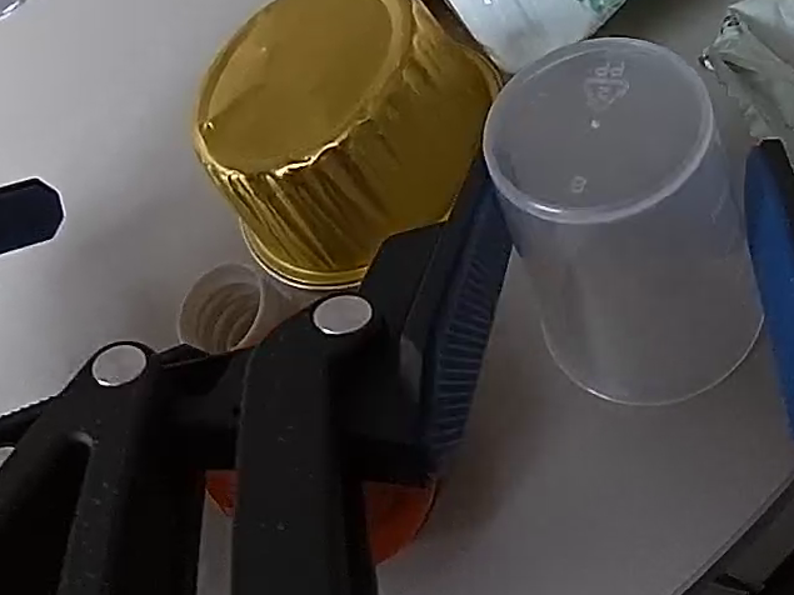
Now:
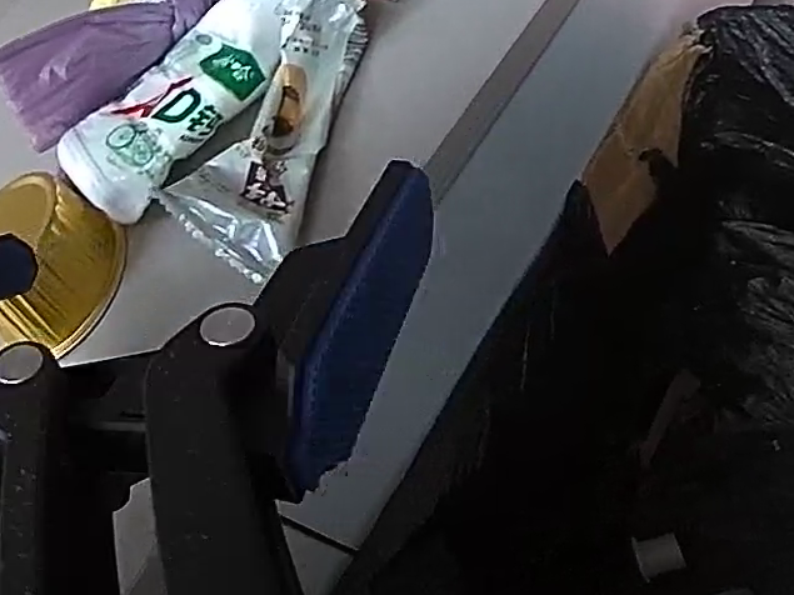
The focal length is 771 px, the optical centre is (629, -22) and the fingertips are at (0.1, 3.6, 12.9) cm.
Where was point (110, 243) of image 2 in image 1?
[483, 108]
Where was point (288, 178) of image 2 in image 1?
out of view
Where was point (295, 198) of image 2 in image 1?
out of view
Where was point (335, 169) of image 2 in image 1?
out of view
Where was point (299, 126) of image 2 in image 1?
out of view
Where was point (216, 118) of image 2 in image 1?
out of view
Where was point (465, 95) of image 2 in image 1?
out of view
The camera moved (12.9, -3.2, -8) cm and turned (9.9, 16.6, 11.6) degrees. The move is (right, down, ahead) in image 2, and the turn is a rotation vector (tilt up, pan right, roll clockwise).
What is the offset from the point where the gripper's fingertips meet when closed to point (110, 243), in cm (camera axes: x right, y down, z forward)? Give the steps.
In image 1: (483, 108)
Lens distortion: too large to triangulate
Depth by eye ~ 23.8 cm
Right of the camera ~ -20.3 cm
Down from the camera ~ 10.3 cm
Offset = (right, down, depth) - fingertips = (-20.3, 10.3, 23.8) - (0.1, 3.6, 12.9) = (-20.4, 6.7, 10.9) cm
Between the fingers? no
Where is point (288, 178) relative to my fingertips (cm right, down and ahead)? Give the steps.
In image 1: out of view, so can't triangulate
Depth by eye ~ 24.1 cm
Right of the camera ~ -11.8 cm
Down from the camera ~ 6.9 cm
Offset = (right, down, depth) - fingertips = (-11.8, 6.9, 24.1) - (0.1, 3.6, 12.9) = (-11.9, 3.3, 11.2) cm
Between the fingers? no
